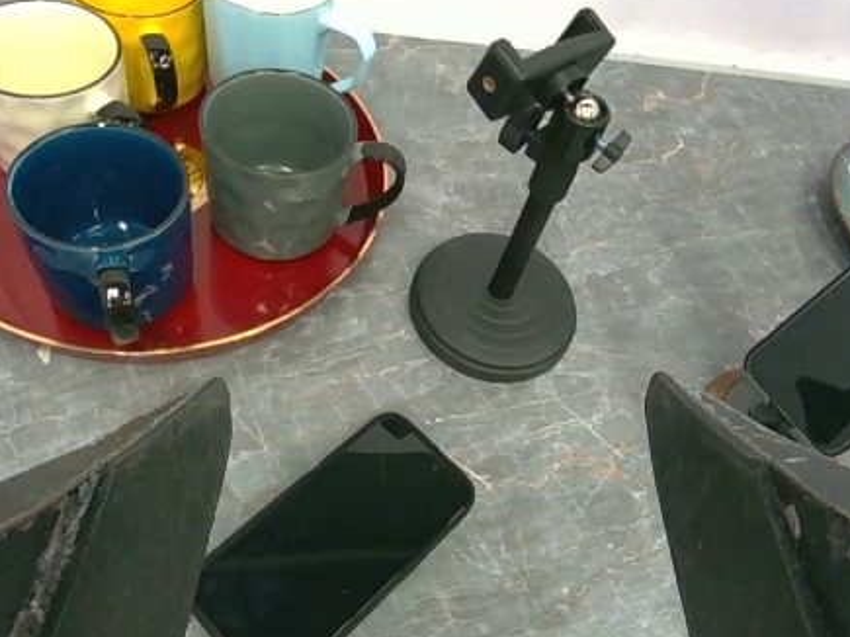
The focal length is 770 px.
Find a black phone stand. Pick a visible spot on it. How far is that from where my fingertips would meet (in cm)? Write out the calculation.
Where the fingertips would meet: at (438, 398), depth: about 14.9 cm
Black phone stand: at (489, 299), depth: about 49.3 cm
Ahead = object depth - fingertip depth = 49.3 - 14.9 = 34.4 cm
Right of the fingertips: about 2.9 cm
Down from the fingertips: about -2.0 cm
Distance = sqrt(ahead^2 + right^2 + down^2) = sqrt(34.4^2 + 2.9^2 + (-2.0)^2) = 34.6 cm
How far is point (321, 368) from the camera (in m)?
0.461
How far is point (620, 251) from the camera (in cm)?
57.0
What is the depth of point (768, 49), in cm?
76.3
